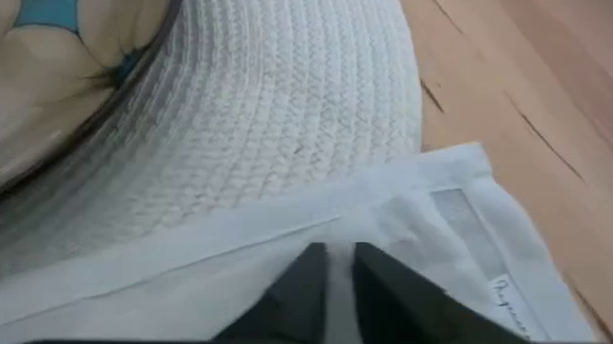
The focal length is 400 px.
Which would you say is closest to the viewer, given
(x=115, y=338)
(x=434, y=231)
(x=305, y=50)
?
(x=115, y=338)

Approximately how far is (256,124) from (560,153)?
0.349 feet

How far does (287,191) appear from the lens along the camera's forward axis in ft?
0.40

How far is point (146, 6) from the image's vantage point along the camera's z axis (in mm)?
117

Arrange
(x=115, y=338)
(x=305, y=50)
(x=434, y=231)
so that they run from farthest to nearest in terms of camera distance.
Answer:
(x=305, y=50) → (x=434, y=231) → (x=115, y=338)

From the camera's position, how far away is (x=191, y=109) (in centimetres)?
12.8

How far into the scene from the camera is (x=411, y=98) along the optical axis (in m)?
0.14

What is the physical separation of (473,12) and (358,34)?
5.4 cm

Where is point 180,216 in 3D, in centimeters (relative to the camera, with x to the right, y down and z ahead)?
(-3.7, 1.3, 11.4)

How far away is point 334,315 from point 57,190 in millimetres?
85

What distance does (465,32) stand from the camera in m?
0.16

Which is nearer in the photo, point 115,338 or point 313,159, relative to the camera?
point 115,338

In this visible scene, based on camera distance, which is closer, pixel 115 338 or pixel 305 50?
pixel 115 338

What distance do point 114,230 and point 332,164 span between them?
6.7cm

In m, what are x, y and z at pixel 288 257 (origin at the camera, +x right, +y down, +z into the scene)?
(-0.005, 0.024, 0.112)

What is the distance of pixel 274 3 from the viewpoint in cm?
15.6

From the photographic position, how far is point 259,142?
0.417 ft

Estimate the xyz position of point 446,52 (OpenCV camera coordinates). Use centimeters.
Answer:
(5.5, -4.7, 15.7)

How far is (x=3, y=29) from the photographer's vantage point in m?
0.12

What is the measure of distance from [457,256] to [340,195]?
3.9 cm

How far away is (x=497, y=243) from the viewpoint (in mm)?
119

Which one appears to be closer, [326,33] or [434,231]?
[434,231]

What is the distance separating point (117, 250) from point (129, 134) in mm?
37
